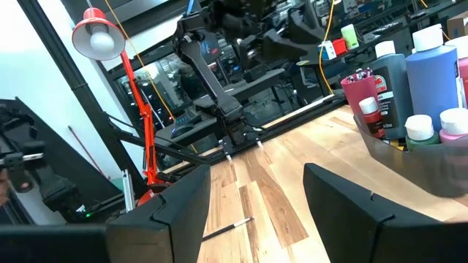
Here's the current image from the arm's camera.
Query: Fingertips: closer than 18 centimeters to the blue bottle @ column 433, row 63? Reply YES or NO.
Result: NO
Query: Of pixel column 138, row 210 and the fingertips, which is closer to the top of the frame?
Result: the fingertips
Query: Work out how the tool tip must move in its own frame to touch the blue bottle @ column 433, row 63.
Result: right 21.9 centimeters / up 3.3 centimeters / forward 19.6 centimeters
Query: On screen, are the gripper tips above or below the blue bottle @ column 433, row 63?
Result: below
